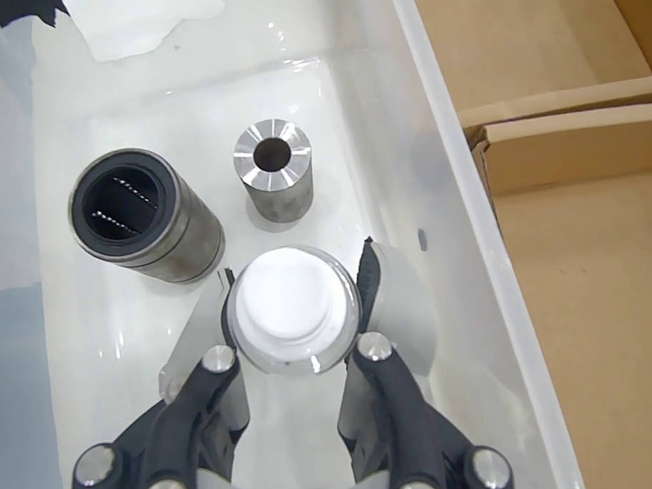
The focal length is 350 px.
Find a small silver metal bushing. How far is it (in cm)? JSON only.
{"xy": [271, 151], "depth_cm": 17.3}
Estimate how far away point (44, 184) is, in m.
0.225
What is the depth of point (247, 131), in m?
0.172
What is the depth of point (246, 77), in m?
0.233
